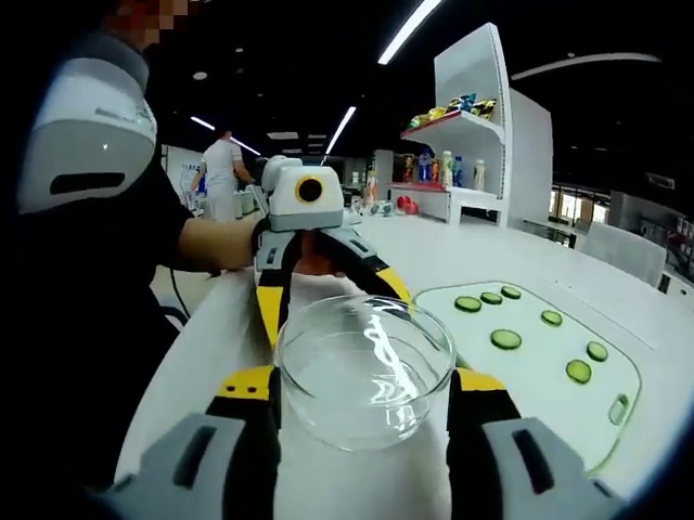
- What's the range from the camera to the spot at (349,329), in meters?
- Approximately 0.155 meters.
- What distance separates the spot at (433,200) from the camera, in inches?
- Close to 40.7 inches.
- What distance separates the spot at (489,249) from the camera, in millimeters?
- Looks like 542 millimeters.
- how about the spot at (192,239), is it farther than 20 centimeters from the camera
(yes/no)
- yes
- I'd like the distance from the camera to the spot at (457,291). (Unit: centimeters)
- 28.7 centimeters, roughly.
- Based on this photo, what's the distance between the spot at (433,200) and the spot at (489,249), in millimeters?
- Best guess: 557 millimeters.
